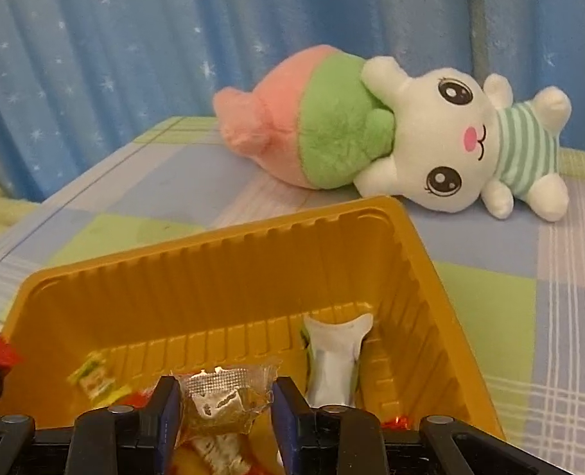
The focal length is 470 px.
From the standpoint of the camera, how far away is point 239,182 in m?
0.518

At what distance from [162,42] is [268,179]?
38.4 centimetres

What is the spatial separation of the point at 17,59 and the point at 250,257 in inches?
37.99

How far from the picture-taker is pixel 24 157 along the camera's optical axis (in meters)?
1.087

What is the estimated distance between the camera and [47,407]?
0.900ft

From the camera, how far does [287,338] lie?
0.316 m

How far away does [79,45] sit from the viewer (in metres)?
0.795

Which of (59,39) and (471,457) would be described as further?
(59,39)

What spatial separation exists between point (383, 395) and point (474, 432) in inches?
7.59

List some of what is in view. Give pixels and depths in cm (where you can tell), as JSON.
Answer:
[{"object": "clear-wrapped brown candy", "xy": [224, 398]}, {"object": "silver-white sachet", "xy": [333, 350], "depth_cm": 27.1}]

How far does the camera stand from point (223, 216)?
46.6 cm

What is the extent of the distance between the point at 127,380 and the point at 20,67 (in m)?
0.963

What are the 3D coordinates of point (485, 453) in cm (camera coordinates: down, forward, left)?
(3.9, 7.8, -3.7)

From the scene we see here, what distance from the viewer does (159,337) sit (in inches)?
13.12

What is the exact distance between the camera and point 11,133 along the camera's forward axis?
3.440ft

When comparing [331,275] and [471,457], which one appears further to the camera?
[331,275]

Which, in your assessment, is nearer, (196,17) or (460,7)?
(460,7)

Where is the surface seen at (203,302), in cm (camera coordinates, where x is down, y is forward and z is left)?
(4.5, 32.4, 6.1)
